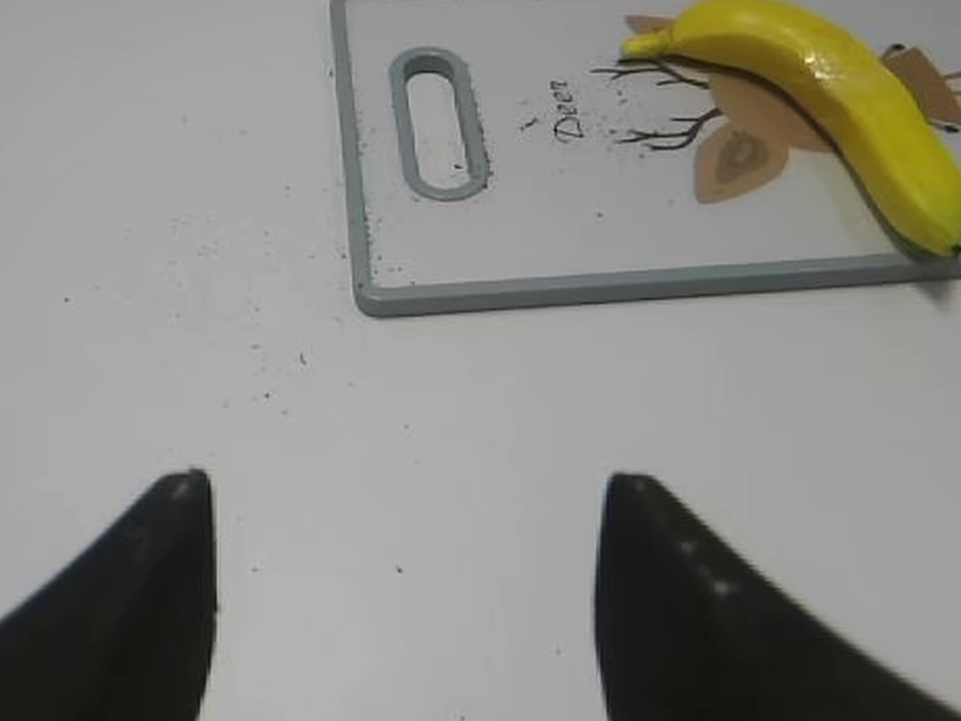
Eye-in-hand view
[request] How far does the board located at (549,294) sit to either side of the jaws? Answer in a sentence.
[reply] With respect to the gripper tips, the lateral displacement of the board located at (549,294) is 6.5cm right.
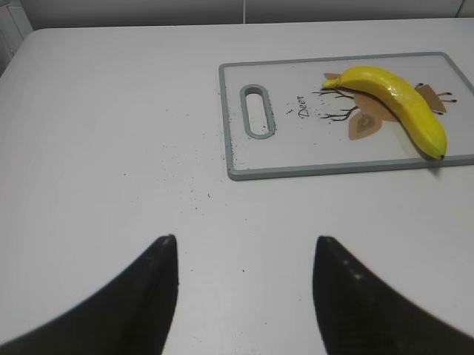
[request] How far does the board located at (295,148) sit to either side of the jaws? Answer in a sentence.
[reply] With respect to the gripper tips, the lateral displacement of the board located at (295,148) is 6.7cm right.
